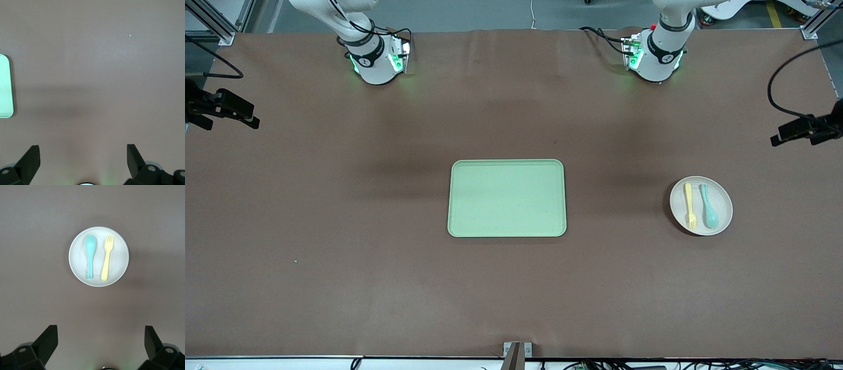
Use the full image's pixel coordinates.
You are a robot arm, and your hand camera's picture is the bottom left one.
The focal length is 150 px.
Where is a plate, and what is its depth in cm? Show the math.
Pixel: (118, 258)
Endpoints: (68, 256), (128, 256)
Size in pixels = 128 - 68 = 60 px
Real size ~ 19.8 cm
Depth = focal length * real size / size in pixels = 150 * 19.8 / 60 = 49.5 cm
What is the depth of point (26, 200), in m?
0.434
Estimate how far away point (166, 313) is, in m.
0.604
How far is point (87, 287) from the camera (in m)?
0.532
